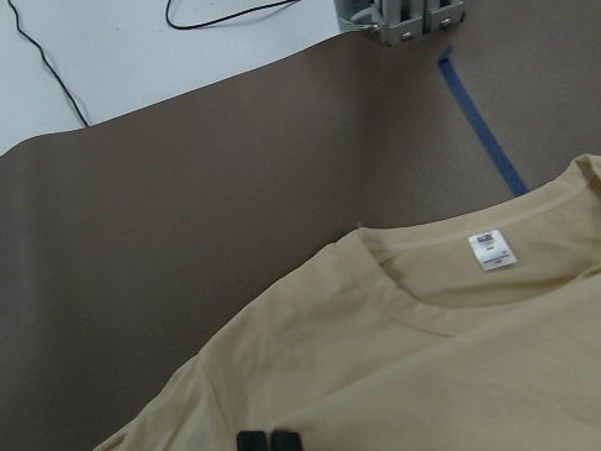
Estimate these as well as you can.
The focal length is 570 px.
the small white label - width: 0.9 inches
